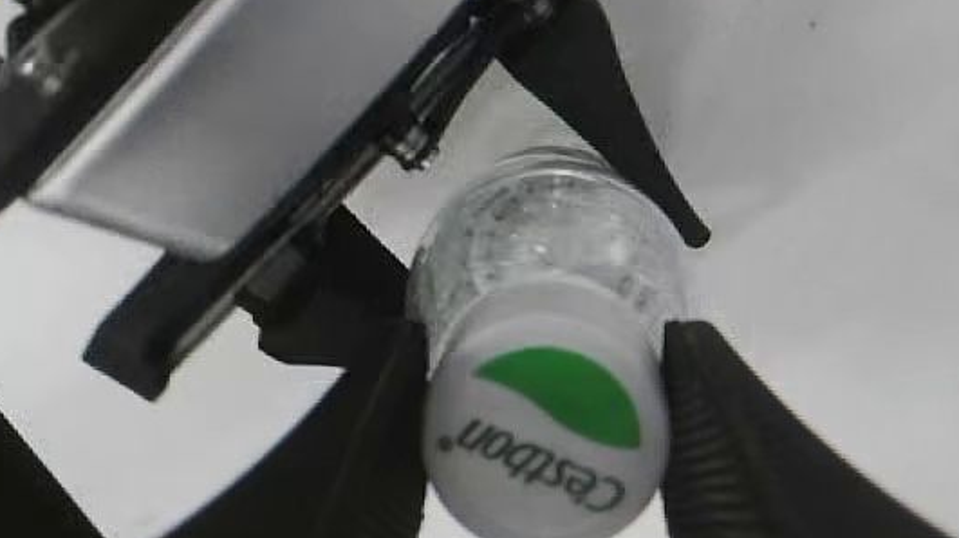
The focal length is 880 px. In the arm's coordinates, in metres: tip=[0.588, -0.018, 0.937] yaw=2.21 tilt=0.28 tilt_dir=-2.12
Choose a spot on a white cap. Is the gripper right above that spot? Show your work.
White cap: pixel (539, 426)
Where the gripper would land: (548, 389)
Offset right in the image ~ -0.001 m
Offset up in the image ~ -0.001 m
Image right, in the arm's axes = (cos(yaw), sin(yaw)) = (cos(2.21), sin(2.21)) = (-0.597, 0.803)
Image up, in the arm's axes = (-sin(yaw), cos(yaw)) = (-0.803, -0.597)
Move = offset right * image right + offset up * image up = -0.001 * (-0.597, 0.803) + (-0.001) * (-0.803, -0.597) = (0.001, 0.000) m
Goal = tip + move = (0.588, -0.018) + (0.001, 0.000) = (0.589, -0.018) m
Distance to move = sqrt(0.001**2 + 0.000**2) = 0.001 m
Lined up (within 0.02 m)? 0.001 < 0.02, so yes
